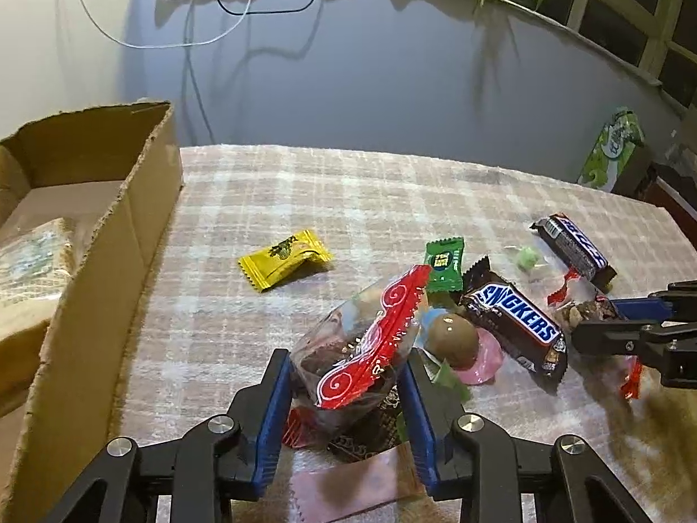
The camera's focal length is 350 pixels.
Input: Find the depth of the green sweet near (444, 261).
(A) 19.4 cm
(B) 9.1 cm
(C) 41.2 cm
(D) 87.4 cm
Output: (A)
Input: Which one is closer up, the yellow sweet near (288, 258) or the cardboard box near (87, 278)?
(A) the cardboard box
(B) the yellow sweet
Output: (A)
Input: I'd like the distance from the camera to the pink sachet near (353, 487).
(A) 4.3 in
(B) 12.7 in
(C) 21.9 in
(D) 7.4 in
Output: (A)
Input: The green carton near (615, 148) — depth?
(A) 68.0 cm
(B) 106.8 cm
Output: (A)
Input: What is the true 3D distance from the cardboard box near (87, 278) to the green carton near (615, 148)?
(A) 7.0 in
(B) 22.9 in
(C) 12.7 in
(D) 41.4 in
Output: (D)
